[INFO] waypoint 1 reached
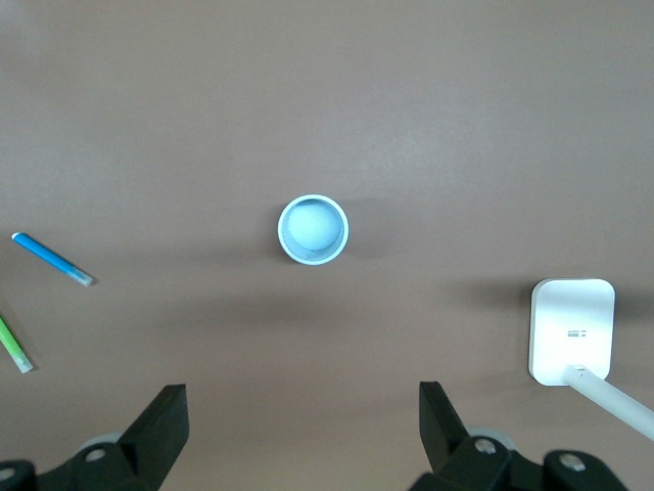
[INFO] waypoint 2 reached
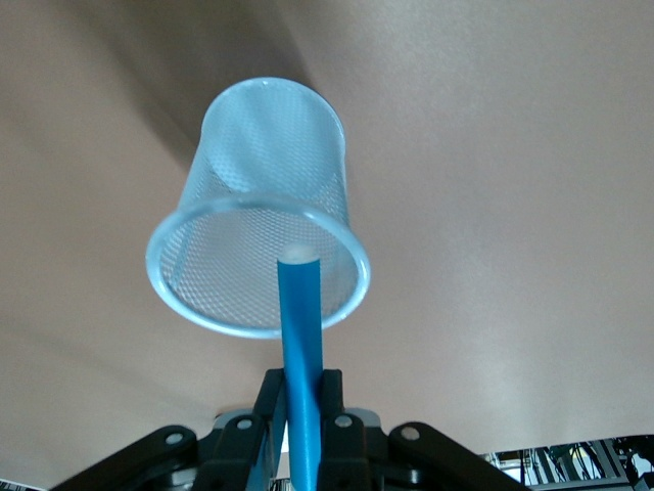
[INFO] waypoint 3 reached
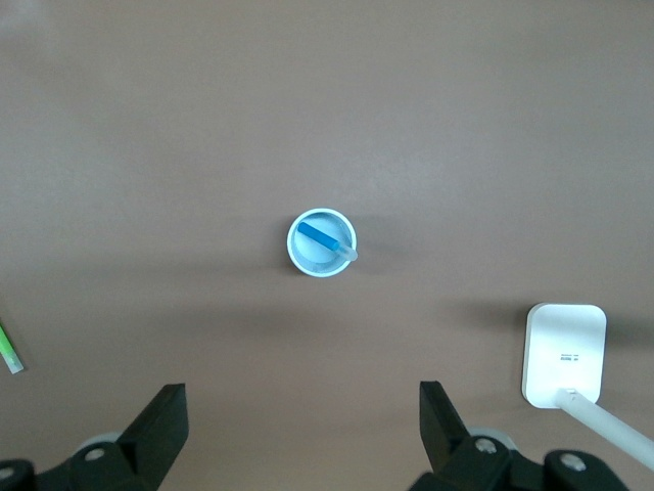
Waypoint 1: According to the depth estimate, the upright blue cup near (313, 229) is 60 cm from the camera.
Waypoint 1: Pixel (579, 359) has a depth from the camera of 60 cm.
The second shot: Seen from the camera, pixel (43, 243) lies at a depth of 28 cm.
